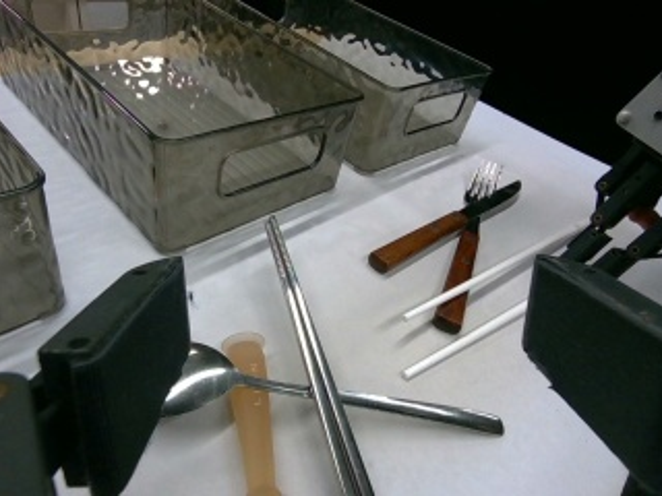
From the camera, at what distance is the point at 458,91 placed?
394mm

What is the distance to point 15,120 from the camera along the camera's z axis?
12.75 inches

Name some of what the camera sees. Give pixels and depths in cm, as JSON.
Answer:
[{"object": "spoon", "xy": [216, 377], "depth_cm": 19.1}]

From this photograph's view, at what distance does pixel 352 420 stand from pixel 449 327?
85mm

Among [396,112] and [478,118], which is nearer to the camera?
[396,112]

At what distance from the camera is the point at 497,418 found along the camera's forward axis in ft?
0.726

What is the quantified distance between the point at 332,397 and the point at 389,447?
0.127 feet

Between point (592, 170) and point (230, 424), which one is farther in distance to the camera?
point (592, 170)

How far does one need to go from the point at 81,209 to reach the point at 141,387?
0.771 feet

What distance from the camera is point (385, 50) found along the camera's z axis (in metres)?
0.491

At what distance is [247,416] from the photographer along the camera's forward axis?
18.7 cm

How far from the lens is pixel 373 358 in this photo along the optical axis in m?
0.239

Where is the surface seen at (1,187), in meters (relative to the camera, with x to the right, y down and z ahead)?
(-0.174, -0.032, 0.232)

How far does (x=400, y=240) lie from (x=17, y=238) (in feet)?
0.703

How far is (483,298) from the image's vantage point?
0.295 meters

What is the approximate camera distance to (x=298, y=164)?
312mm

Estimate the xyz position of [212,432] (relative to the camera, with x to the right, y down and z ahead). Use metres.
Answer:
(-0.051, 0.079, 0.191)

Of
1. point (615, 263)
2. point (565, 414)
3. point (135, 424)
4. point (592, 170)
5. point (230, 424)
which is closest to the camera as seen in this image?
point (135, 424)
